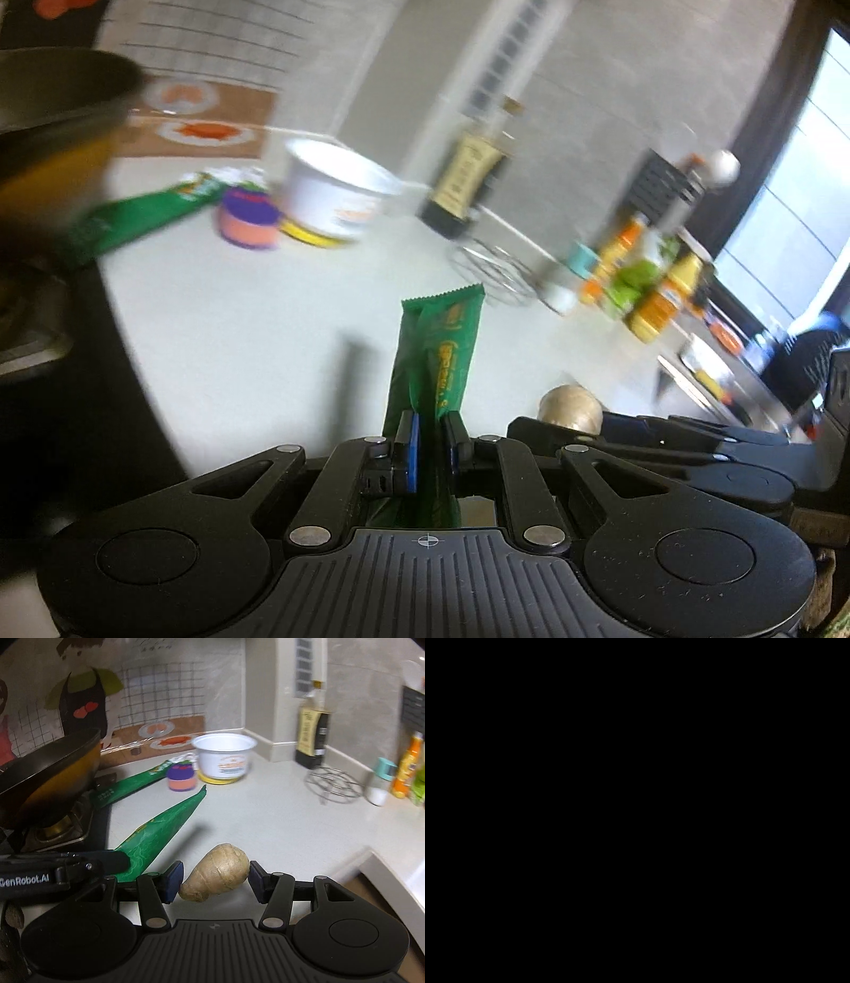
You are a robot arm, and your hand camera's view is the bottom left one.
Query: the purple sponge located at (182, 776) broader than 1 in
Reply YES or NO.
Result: YES
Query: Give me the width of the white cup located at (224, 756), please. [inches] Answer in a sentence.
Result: In reality, the white cup located at (224, 756) is 4.7 in wide.
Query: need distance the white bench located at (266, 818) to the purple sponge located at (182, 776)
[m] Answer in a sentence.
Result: The distance from the white bench located at (266, 818) to the purple sponge located at (182, 776) is 0.207 m.
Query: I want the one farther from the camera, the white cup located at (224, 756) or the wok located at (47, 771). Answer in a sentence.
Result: Of the white cup located at (224, 756) and the wok located at (47, 771), the camera is farther from the white cup.
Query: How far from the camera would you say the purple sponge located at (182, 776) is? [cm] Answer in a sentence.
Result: The purple sponge located at (182, 776) sits 43.9 cm from the camera.
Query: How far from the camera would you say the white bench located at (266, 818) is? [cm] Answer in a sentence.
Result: In camera coordinates, the white bench located at (266, 818) has a depth of 36.5 cm.
